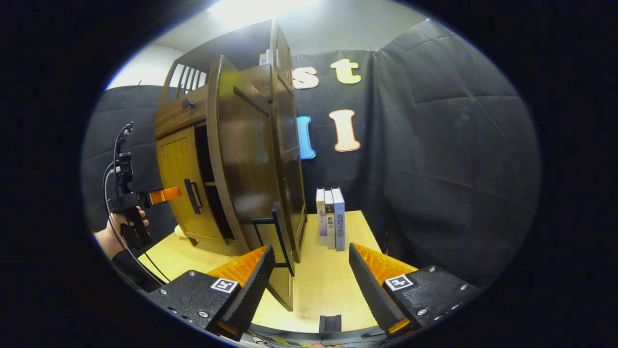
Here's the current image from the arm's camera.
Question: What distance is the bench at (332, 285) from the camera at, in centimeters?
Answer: 36.9 cm.

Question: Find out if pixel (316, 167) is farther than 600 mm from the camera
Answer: Yes.

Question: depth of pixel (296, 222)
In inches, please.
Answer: 19.8 in.

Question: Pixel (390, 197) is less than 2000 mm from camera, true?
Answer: Yes.

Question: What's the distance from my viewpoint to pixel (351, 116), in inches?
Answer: 34.5 in.

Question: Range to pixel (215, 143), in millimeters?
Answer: 109 mm.

